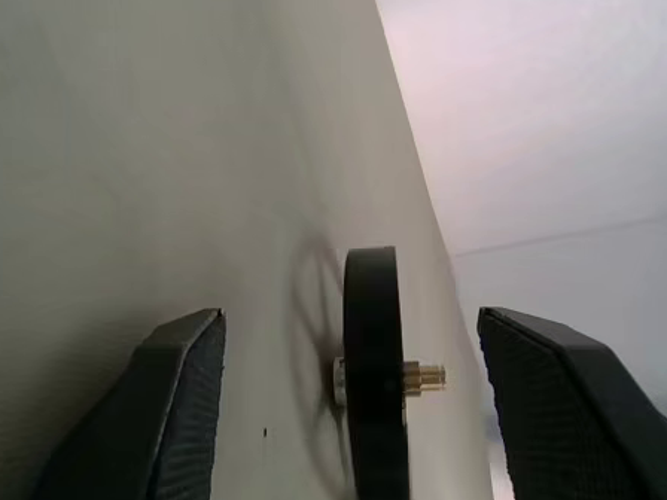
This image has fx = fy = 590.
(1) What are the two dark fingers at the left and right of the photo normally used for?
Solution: Gripping objects
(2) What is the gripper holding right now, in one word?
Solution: Nothing
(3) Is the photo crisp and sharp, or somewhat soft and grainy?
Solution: Somewhat soft and grainy
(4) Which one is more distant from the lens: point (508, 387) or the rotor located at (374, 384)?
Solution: The rotor located at (374, 384)
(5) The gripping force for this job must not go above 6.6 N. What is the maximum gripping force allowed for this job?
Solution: 6.6 N
